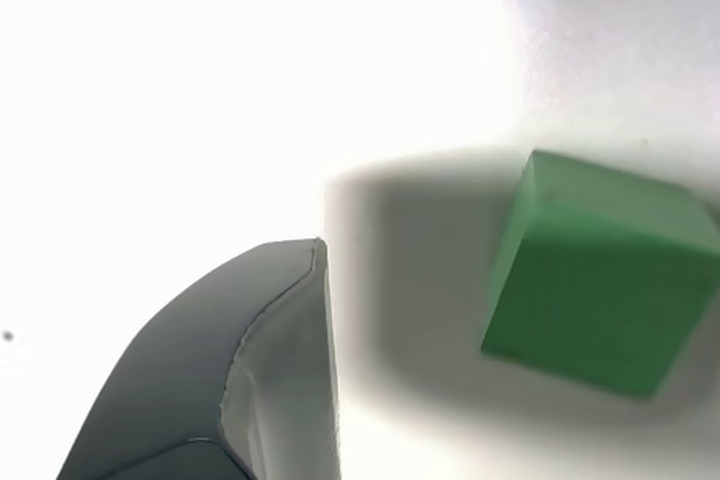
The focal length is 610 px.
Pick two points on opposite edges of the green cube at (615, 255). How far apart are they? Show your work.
Actual size: about 5.3 cm
Endpoints: (578, 379), (639, 176)
Apparent size = sqrt((639 - 578)^2 + (379 - 176)^2) = 212 px
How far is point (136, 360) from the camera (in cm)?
8.8
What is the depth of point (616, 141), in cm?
15.1
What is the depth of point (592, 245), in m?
0.128
